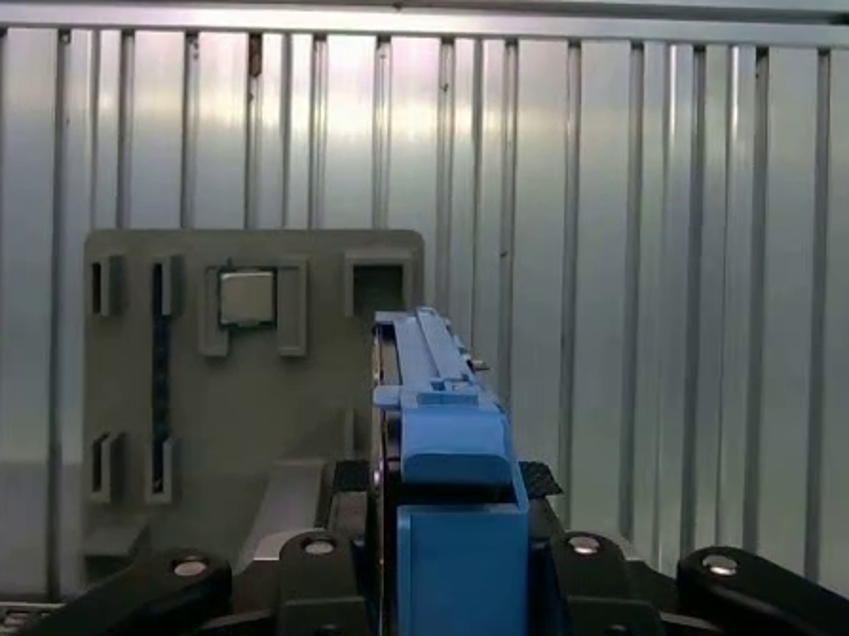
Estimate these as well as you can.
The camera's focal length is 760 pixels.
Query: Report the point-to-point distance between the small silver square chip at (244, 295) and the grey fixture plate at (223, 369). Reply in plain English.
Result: The segment joining the small silver square chip at (244, 295) and the grey fixture plate at (223, 369) has a length of 4.9 cm.
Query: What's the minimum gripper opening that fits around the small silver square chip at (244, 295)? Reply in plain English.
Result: The small silver square chip at (244, 295) is approximately 3.3 cm in width.
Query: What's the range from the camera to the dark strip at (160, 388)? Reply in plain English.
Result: From where the picture was taken, the dark strip at (160, 388) is about 45.1 cm away.
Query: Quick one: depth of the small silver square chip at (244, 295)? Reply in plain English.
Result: Measured from the camera, the small silver square chip at (244, 295) is 45.1 cm away.
